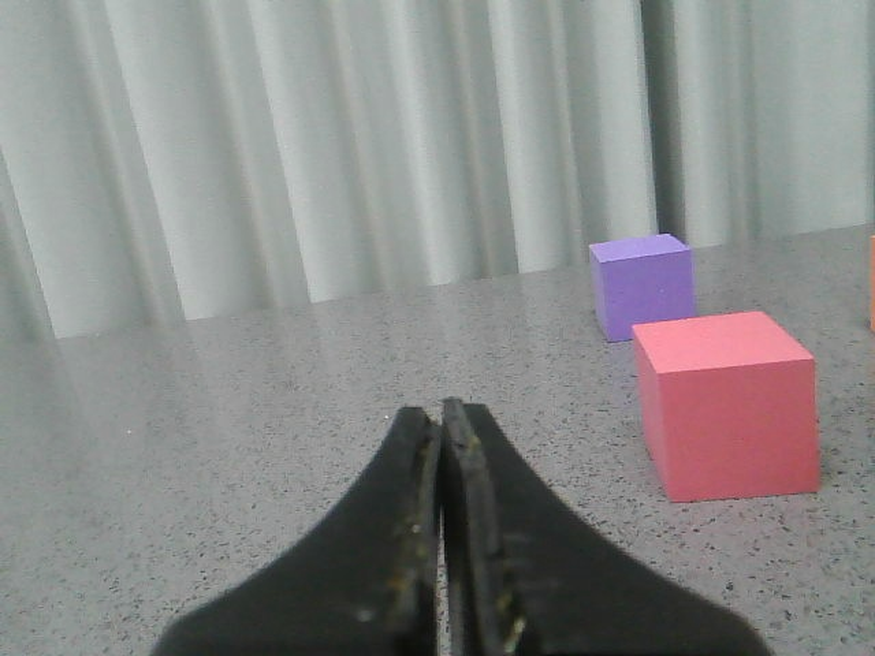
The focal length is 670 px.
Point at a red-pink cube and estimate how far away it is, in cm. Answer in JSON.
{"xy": [725, 379], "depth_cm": 27.1}
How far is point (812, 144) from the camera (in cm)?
66.9
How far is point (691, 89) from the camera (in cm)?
65.5
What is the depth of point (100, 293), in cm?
75.4
